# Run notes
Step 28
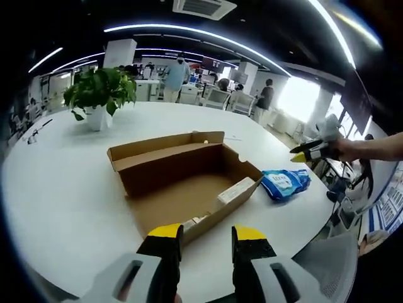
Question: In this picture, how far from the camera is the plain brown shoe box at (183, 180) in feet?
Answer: 1.1

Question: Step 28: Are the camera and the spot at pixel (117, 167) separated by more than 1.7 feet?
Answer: No.

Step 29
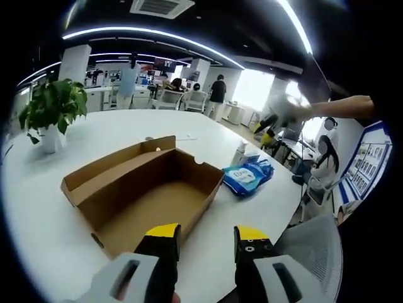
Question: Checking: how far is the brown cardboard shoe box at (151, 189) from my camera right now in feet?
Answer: 1.0

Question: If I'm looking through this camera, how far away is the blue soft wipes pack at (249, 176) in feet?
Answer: 1.4

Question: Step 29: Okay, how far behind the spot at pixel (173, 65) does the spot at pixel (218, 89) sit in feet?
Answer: 1.6

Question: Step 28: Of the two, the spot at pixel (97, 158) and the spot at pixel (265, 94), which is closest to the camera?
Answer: spot at pixel (97, 158)

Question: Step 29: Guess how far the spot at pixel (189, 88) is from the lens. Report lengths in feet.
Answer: 10.2

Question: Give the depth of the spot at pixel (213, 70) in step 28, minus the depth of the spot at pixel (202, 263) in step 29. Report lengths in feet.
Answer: 7.7

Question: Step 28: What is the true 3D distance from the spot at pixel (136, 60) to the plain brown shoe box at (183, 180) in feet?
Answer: 21.5

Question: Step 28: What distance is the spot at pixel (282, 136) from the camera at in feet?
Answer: 11.5

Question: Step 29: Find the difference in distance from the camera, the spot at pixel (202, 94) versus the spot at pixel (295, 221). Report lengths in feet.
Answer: 5.2

